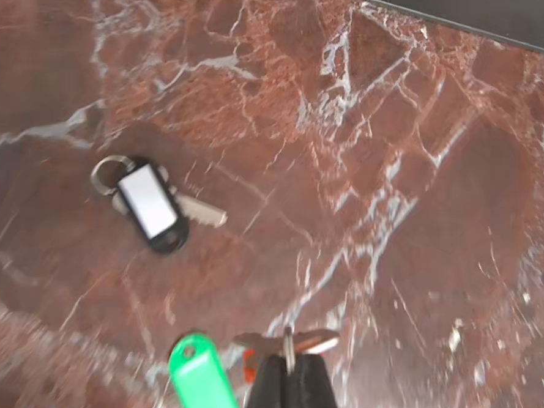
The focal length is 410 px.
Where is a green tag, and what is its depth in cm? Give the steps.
Pixel: (194, 363)
Endpoints: (181, 401), (228, 382)
Span in the image = sqrt((228 - 181)^2 + (401 - 382)^2) = 51 px
Physical span ≈ 2.2 cm
Depth = focal length * physical span / span in the image = 410 * 2.2 / 51 = 17.7 cm
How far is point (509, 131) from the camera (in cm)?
25.7
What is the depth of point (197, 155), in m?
0.212
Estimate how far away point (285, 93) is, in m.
0.228
